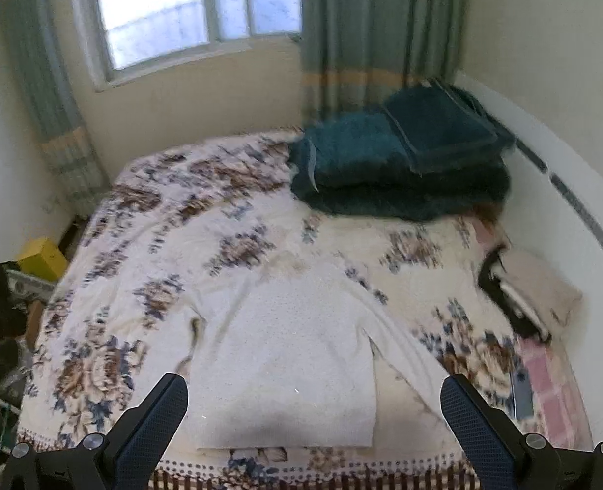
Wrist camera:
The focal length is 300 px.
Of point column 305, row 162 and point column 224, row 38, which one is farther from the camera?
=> point column 224, row 38
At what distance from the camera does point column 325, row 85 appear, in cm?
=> 156
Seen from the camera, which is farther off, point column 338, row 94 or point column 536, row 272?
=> point column 338, row 94
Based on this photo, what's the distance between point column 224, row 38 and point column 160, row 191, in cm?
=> 108
